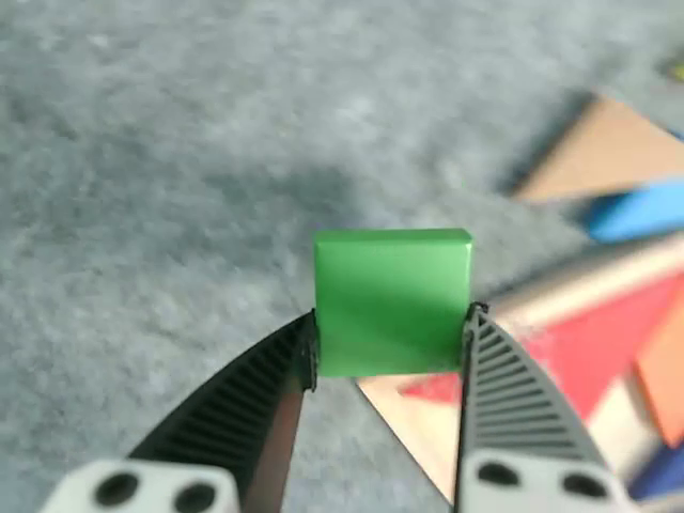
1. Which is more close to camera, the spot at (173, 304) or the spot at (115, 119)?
The spot at (115, 119)
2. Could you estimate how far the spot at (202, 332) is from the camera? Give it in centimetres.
Approximately 17.2 centimeters
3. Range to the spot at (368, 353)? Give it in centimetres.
Approximately 12.4 centimeters
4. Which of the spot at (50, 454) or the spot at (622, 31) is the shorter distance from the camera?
The spot at (622, 31)
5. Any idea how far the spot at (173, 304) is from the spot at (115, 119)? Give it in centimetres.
Approximately 6.3 centimeters
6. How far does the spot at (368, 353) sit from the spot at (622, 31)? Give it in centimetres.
Approximately 10.3 centimeters
